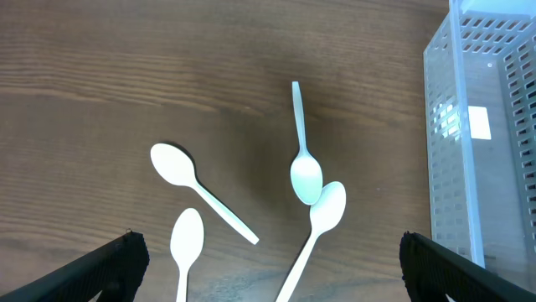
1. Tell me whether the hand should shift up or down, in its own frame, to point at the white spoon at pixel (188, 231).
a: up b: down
b
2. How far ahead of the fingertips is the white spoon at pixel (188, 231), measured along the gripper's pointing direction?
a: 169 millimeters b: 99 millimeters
a
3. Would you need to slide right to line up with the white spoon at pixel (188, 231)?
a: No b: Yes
a
